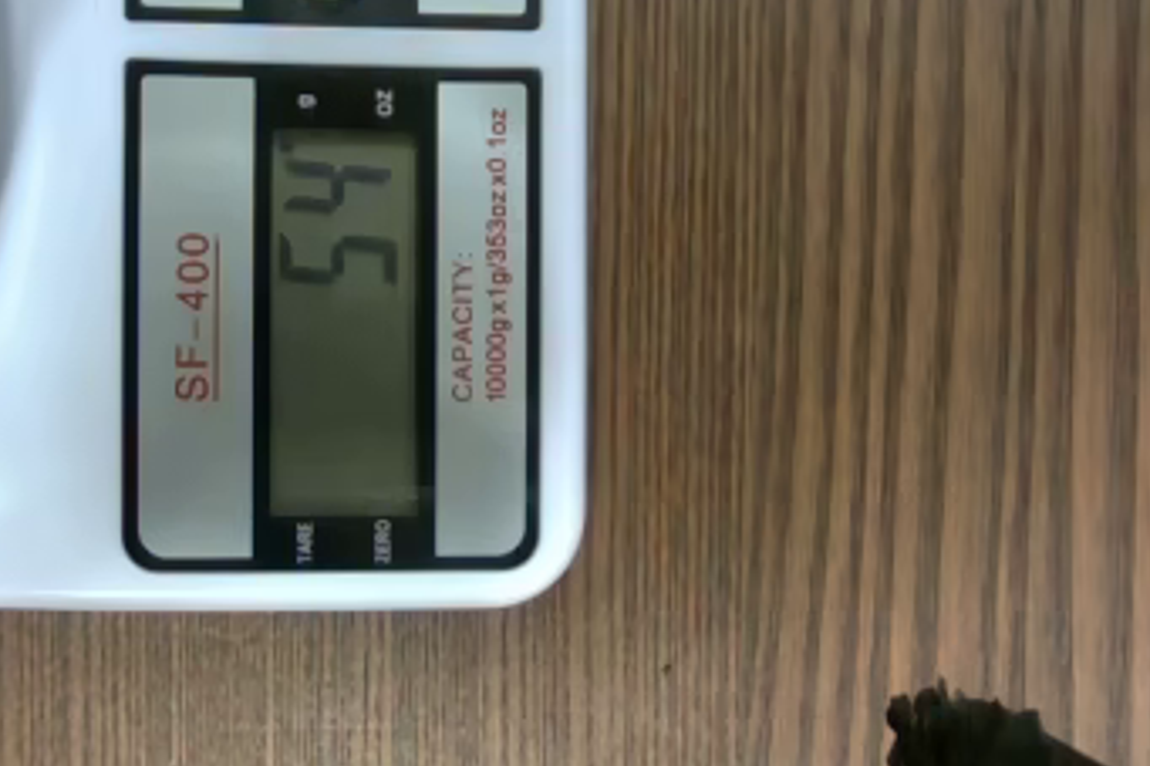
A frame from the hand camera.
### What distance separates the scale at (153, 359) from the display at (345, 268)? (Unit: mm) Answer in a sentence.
The direct distance between the scale at (153, 359) and the display at (345, 268) works out to 28 millimeters.

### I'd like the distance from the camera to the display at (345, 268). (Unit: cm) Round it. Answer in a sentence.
Along the camera's viewing axis, the display at (345, 268) is 15 centimeters out.

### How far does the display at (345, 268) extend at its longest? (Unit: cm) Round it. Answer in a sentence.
Taking its longest dimension, the display at (345, 268) measures about 5 centimeters.

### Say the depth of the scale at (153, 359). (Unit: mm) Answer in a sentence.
From where the picture was taken, the scale at (153, 359) is about 146 millimeters away.

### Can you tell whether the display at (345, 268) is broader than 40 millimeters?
no

